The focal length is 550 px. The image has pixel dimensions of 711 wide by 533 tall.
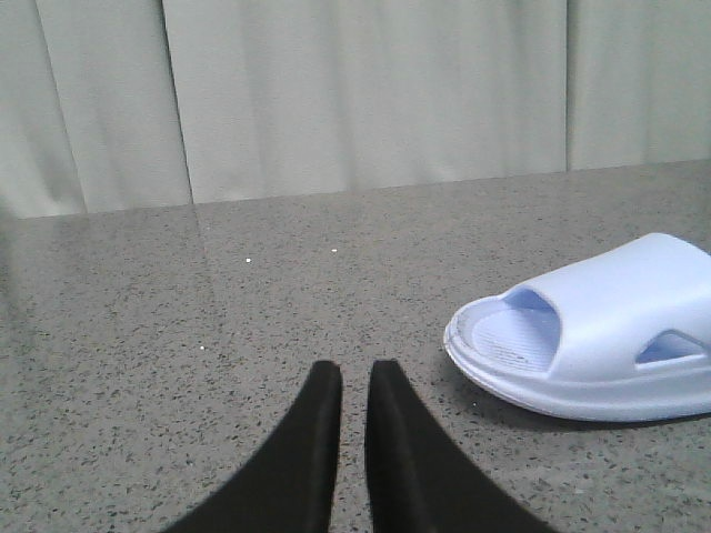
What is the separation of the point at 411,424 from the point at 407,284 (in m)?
0.308

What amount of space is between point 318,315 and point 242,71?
0.330m

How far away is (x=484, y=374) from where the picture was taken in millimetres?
242

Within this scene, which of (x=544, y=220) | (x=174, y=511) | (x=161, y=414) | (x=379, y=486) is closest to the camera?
(x=379, y=486)

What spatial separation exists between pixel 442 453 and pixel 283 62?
1.828 ft

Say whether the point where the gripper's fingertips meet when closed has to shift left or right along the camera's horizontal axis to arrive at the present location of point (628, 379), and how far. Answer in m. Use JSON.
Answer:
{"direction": "right", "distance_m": 0.115}

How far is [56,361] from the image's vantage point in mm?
332

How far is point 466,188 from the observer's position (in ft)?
2.012

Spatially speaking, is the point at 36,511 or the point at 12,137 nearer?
the point at 36,511

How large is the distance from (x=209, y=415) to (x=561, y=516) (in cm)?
16.4

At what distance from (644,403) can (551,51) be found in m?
0.465

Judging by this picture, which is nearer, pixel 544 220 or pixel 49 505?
pixel 49 505

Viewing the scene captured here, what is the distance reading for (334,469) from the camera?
0.260 ft

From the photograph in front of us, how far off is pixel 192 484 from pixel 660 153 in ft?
2.116

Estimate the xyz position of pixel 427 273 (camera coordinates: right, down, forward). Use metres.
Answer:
(0.053, 0.022, 0.408)

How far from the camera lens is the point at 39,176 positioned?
60.6 cm

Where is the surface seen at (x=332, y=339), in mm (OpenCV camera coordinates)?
(-14, 57, 330)

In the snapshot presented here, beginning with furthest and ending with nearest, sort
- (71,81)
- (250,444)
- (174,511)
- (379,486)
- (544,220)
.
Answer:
(71,81), (544,220), (250,444), (174,511), (379,486)

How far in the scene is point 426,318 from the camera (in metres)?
0.346

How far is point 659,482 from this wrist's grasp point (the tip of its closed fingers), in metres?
0.160

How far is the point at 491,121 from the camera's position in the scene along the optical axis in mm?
629

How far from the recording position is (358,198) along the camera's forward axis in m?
0.611

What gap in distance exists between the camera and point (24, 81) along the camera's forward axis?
566 millimetres

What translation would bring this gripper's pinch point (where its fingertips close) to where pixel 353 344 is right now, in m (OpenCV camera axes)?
(-0.001, 0.026, 0.206)

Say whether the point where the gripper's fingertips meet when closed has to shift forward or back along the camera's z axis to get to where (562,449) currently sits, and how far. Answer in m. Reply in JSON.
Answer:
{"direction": "forward", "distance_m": 0.115}

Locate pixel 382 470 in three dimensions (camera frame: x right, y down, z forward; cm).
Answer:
(0.4, 3.6, 8.8)

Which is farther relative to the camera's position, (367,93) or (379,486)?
(367,93)
